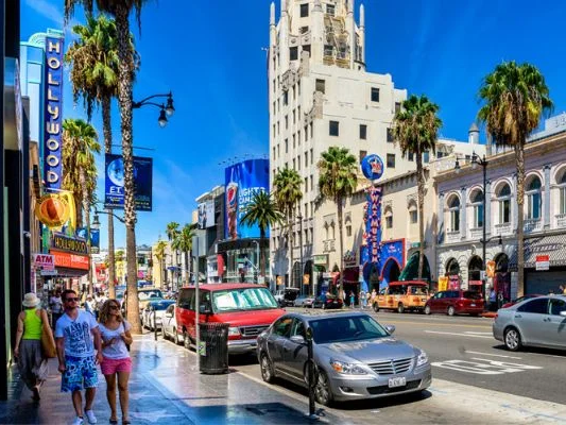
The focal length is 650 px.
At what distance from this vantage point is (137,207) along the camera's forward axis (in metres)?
25.2

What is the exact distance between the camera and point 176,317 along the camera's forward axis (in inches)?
798

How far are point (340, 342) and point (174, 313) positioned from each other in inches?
465

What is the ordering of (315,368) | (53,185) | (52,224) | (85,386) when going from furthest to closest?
1. (53,185)
2. (52,224)
3. (315,368)
4. (85,386)

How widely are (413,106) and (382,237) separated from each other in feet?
47.8

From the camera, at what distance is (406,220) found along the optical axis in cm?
5344

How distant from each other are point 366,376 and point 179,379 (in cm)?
456

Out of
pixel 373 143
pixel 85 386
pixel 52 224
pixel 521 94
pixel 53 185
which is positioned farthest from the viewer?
pixel 373 143

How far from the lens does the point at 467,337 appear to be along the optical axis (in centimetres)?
2017

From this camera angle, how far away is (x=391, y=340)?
36.1ft

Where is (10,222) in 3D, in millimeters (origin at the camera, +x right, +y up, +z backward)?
(-5374, -199, -13213)

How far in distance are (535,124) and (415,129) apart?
1221 centimetres

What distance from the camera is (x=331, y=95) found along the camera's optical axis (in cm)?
7902

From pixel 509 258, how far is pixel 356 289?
2399 centimetres

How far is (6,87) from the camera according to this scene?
42.8ft

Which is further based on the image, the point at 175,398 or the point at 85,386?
the point at 175,398

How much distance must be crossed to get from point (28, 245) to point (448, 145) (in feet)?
211

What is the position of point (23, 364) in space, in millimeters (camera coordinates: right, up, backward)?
(-4028, -2378, -10417)

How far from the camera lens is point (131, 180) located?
76.9ft

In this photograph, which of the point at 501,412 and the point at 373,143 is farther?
the point at 373,143

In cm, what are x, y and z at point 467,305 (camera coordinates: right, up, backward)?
(1019, -513, -3512)

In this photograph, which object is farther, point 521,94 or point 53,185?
point 521,94

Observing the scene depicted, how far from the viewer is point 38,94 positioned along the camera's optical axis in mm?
32585
